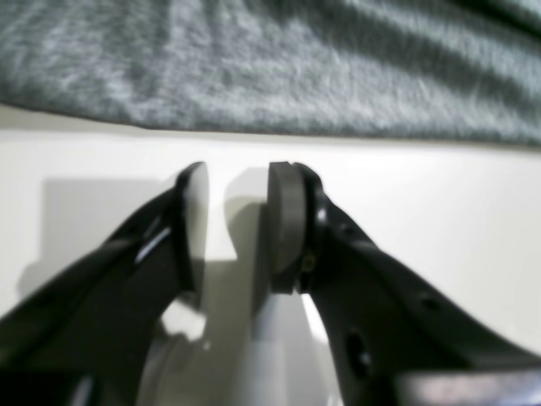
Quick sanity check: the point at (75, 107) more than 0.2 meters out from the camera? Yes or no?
No
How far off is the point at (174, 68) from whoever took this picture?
0.145 meters
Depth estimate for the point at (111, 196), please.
0.131 meters
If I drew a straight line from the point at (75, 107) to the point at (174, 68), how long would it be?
0.049 meters
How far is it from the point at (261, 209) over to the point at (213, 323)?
0.054 meters
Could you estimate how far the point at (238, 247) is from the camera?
0.136 meters
